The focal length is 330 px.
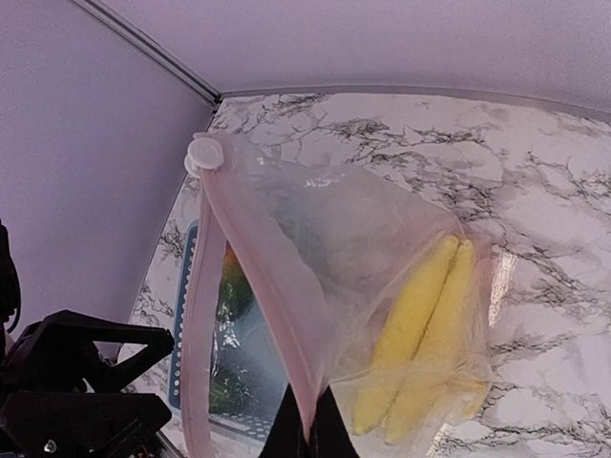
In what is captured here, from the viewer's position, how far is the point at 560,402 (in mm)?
233

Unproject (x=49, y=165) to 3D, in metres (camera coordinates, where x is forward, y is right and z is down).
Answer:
(0.524, -0.499, -0.121)

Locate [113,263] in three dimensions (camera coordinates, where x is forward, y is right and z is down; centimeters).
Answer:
(67.0, -42.2, 8.6)

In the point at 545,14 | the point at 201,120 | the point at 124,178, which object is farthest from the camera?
the point at 201,120

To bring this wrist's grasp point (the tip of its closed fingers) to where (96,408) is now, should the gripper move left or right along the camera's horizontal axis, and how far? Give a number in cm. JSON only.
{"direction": "left", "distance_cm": 8.9}

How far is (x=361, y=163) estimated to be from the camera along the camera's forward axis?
46.5 cm

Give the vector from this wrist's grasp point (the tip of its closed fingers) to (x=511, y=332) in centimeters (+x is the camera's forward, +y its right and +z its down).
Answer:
(19.8, 22.9, 6.3)

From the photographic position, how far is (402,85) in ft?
1.552

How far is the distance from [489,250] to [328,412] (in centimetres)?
33.5

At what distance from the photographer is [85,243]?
2.008 ft

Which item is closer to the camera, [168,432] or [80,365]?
[80,365]

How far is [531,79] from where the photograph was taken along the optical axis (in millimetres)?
331

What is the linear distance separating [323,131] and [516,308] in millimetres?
388

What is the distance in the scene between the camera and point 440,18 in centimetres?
32.0

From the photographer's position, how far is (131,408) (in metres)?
0.119

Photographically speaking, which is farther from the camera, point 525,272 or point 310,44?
point 310,44

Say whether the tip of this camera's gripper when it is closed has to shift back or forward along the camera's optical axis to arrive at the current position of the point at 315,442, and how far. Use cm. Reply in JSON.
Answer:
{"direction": "back", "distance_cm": 2.9}

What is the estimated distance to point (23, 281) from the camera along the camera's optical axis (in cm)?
50.8

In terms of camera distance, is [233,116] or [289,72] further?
[233,116]

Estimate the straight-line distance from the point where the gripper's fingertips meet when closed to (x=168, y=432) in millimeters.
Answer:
580

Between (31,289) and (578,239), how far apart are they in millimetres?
912

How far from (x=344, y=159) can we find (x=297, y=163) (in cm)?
8.2

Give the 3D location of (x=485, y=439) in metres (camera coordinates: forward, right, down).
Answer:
(0.264, 0.203, 0.231)

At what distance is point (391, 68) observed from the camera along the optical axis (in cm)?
45.6

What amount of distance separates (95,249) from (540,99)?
0.857m

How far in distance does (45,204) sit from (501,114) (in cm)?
80.8

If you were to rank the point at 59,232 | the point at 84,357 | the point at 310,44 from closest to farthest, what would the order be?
the point at 84,357
the point at 310,44
the point at 59,232
